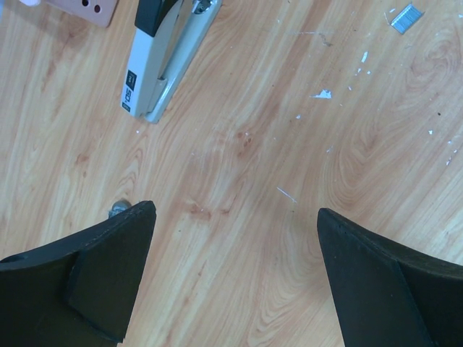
[request] How far must the fingertips go to be at the stapler near <171, 27> (centimetres)? Number only.
[reply] 19.3
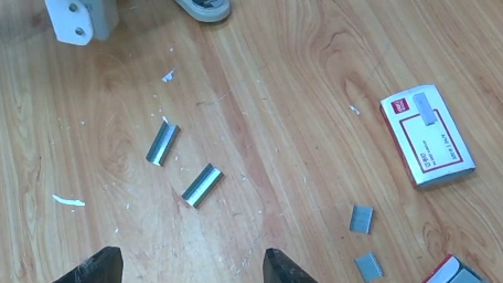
[request] How far must the fingertips go to be at the small white box near <429, 142> (centimetres)? Number only.
[reply] 21.7
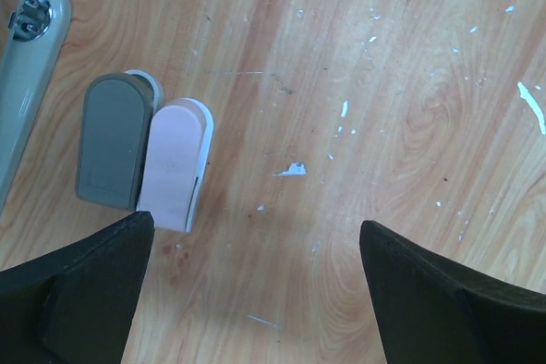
[request] How far must the fingertips go to be at the stapler near <13, 9> (centimetres)? Number only.
[reply] 13.9
